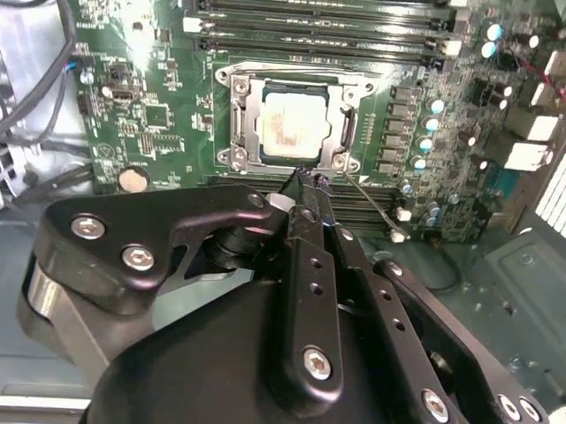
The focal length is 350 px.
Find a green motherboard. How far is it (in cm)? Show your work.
Pixel: (403, 96)
Opposite edges: (84, 120), (557, 120)
Size in the image = 557 - 84 = 473 px
Real size ≈ 30.2 cm
Distance = focal length × real size / size in the image = 350 × 30.2 / 473 = 22.3 cm
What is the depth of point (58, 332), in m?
0.07
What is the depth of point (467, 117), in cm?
23.5
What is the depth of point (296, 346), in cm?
6.3
